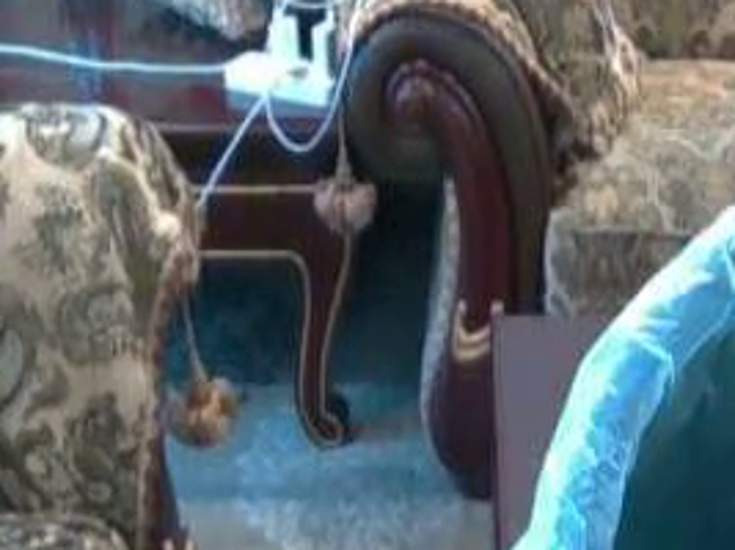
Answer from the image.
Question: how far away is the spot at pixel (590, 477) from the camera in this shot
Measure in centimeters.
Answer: about 16.4 centimeters

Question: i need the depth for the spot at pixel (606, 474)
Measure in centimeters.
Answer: about 16.5 centimeters

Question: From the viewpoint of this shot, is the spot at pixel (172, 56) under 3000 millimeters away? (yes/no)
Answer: yes

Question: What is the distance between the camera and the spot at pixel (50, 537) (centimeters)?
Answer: about 87.5 centimeters

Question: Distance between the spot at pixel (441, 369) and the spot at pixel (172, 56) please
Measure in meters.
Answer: about 0.658 meters

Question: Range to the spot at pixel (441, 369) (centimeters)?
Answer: about 146.6 centimeters

